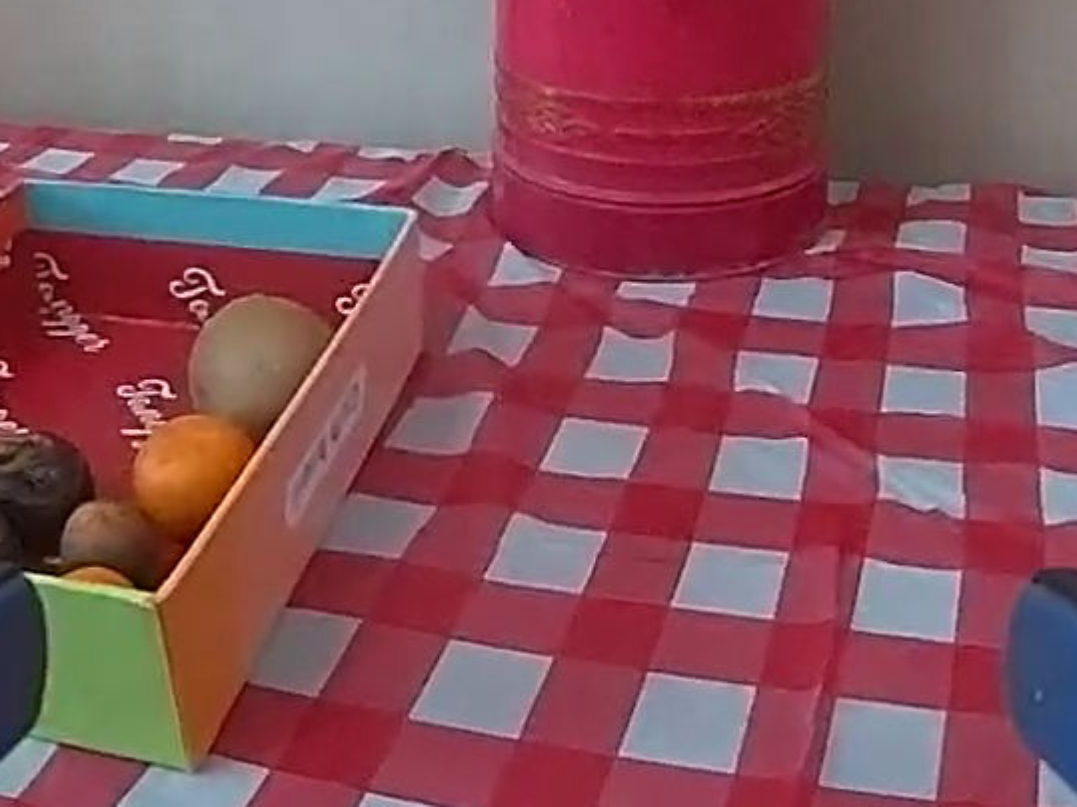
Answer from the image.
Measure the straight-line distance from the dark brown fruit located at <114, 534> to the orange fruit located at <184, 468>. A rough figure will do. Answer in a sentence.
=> Between the dark brown fruit located at <114, 534> and the orange fruit located at <184, 468>, the distance is 34 mm.
